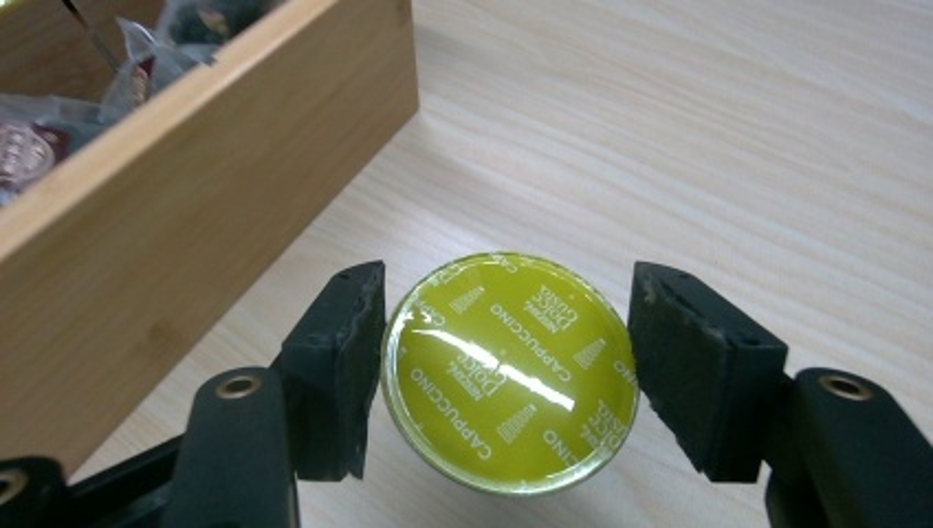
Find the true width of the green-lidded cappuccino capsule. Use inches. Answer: 1.7 inches wide.
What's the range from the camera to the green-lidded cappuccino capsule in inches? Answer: Somewhere near 3.2 inches.
